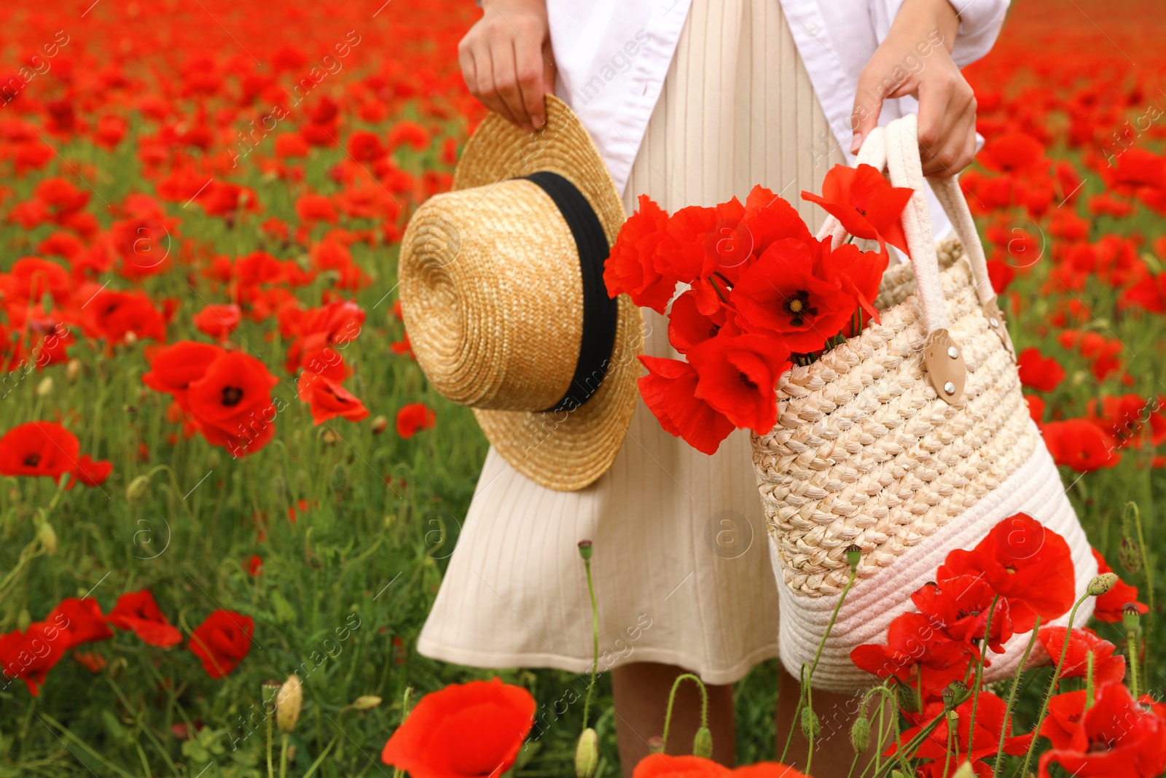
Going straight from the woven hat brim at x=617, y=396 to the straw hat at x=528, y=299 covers 0.4 ft.
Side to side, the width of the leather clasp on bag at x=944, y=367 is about 0.1 ft.
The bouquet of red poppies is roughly 0.7 ft across.
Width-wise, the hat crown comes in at 0.5 ft.
